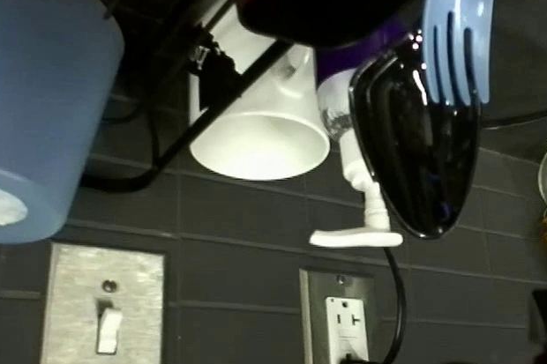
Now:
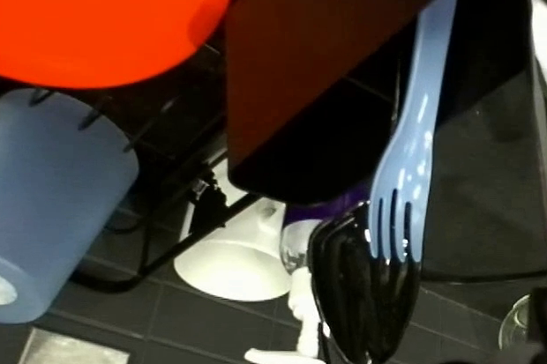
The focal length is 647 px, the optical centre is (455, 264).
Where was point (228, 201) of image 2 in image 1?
[239, 66]
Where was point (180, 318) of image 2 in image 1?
[207, 210]
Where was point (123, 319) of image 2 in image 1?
[147, 219]
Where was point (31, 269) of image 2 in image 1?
[35, 177]
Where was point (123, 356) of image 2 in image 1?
[157, 259]
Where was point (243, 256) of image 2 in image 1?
[266, 129]
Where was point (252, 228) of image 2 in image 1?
[273, 94]
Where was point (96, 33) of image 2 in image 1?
out of view
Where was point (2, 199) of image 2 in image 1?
out of view
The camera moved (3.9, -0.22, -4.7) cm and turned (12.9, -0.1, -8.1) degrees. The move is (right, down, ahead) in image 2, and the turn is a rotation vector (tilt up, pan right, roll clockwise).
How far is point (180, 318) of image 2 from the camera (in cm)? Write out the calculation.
Same point in image 1: (207, 210)
Lens distortion: small
Without the rotation = (207, 210) rotated by (-12.9, 0.1, 8.1) degrees = (208, 321)
Disparity in x = 208 - 180 = 28 px
Pixels from centre = 208 - 455 = -247 px
Depth = (focal length * move right - pixels from centre * move ahead) / disparity = (647 * 3.9 - (-247) * (-4.7)) / 28 = (2523.3 - 1160.9) / 28 = 1362.4 / 28 = 48.7 cm
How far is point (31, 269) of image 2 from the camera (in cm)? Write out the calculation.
Same point in image 1: (35, 177)
Lens distortion: small
Without the rotation = (35, 177) rotated by (-12.9, 0.1, 8.1) degrees = (49, 265)
Disparity in x = 49 - 31 = 18 px
Pixels from centre = 49 - 455 = -406 px
Depth = (focal length * move right - pixels from centre * move ahead) / disparity = (647 * 3.9 - (-406) * (-4.7)) / 18 = (2523.3 - 1908.2) / 18 = 615.1 / 18 = 34.2 cm
